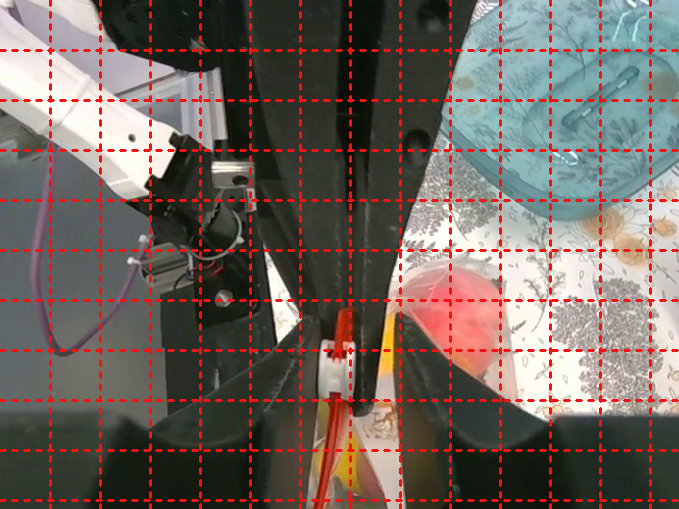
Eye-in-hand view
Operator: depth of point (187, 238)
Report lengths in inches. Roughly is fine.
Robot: Along the camera's viewing axis, point (187, 238) is 20 in out.
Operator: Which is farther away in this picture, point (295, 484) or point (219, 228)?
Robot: Between point (295, 484) and point (219, 228), the object deeper in the scene is point (219, 228).
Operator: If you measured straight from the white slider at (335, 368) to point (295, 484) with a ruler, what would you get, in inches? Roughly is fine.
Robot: The white slider at (335, 368) and point (295, 484) sit about 2 in from each other.
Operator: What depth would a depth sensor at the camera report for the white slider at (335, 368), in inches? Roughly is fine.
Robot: The camera sees the white slider at (335, 368) at a depth of 6 in.
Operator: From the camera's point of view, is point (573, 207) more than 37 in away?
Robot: no
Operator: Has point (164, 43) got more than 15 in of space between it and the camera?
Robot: no
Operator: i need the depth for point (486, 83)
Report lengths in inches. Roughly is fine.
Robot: Point (486, 83) sits 23 in from the camera.
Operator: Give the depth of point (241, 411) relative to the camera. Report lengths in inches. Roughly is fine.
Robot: The distance from the camera to point (241, 411) comes out to 3 in.
